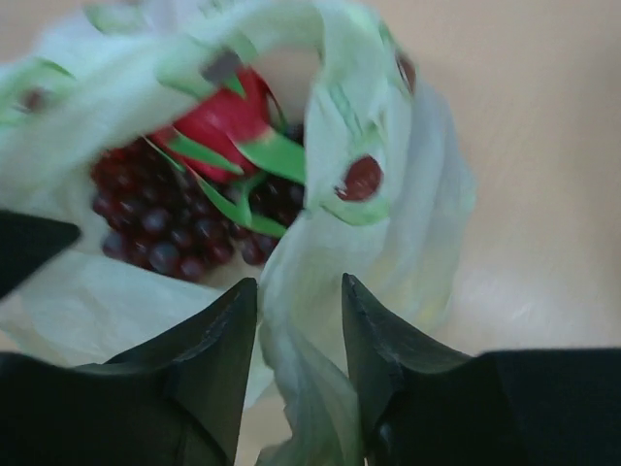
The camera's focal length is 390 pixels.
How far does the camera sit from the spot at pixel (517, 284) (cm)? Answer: Maybe 27.5 centimetres.
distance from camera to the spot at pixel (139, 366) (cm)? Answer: Close to 6.6 centimetres.
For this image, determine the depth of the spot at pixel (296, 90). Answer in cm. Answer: Close to 33.2 centimetres.
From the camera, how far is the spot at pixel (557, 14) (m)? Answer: Roughly 0.296 metres.
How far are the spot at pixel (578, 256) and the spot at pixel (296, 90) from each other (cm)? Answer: Roughly 25.5 centimetres in a straight line.
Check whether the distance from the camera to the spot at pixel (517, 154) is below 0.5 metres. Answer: yep
